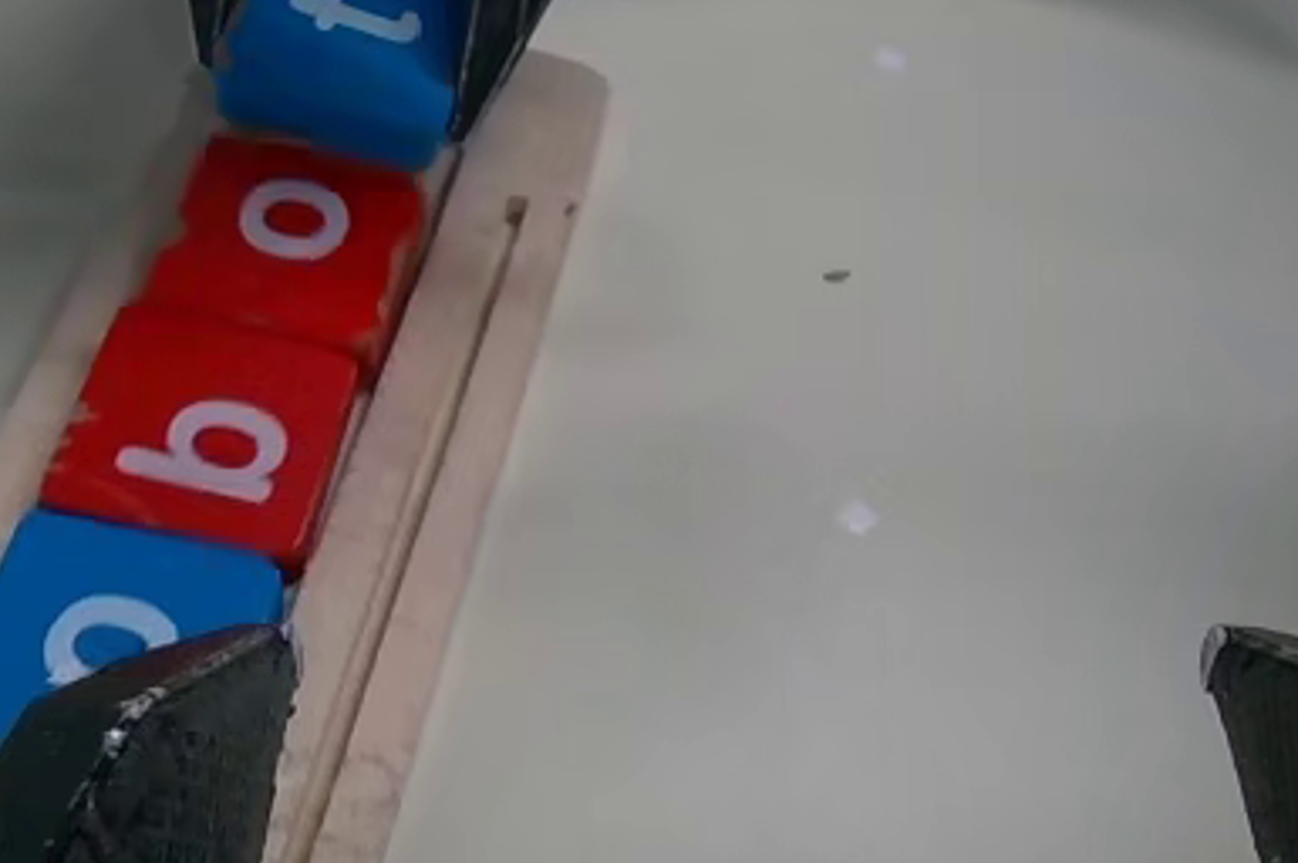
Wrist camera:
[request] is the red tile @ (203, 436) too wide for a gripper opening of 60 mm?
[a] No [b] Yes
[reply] [a]
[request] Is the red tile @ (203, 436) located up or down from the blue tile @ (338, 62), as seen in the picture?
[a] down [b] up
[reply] [a]
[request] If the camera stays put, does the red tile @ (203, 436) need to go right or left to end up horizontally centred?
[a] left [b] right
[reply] [b]
